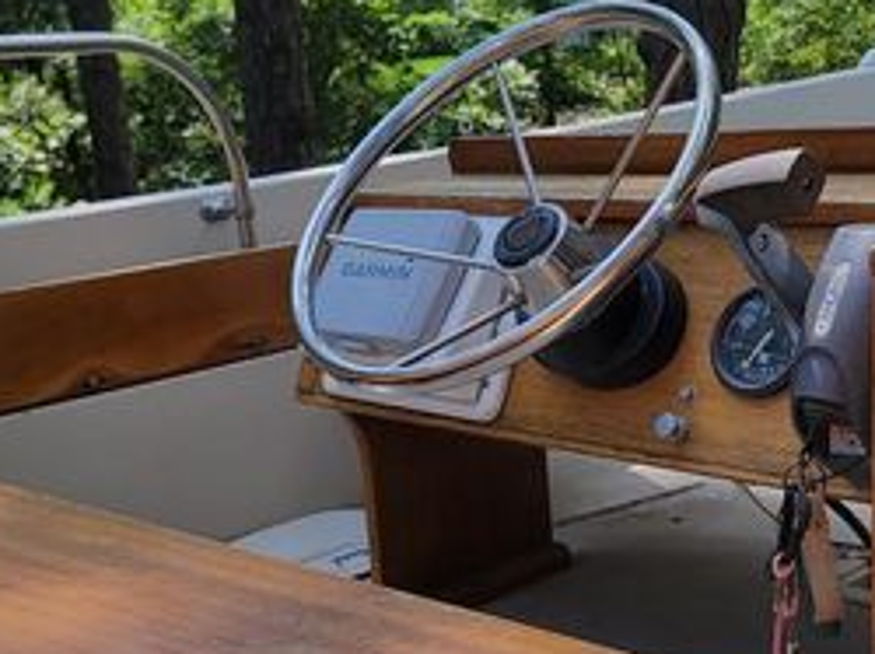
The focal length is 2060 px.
1. Camera-to-steering wheel seen at (530,239) range? Round it.
5 feet
2. Is distance camera to the black throttle lever smaller than 2.4 feet?
no
3. Could you tell me how far apart the point at (663,410) and the point at (208,508) really are? Round it.
2 feet
4. how far away is the point at (663,410) from the camera in this shot
Round it.
5 feet
5. Find the distance between the point at (204,309) and the camera. Round it.
6 feet
6. How far away does the point at (208,508) sit from the point where this was shot? Round it.
7 feet
7. camera to the point at (705,417) distance pls
Round it.
5 feet
8. what is distance between the point at (204,309) and the black throttle lever seen at (757,218)
Round it.
2 feet
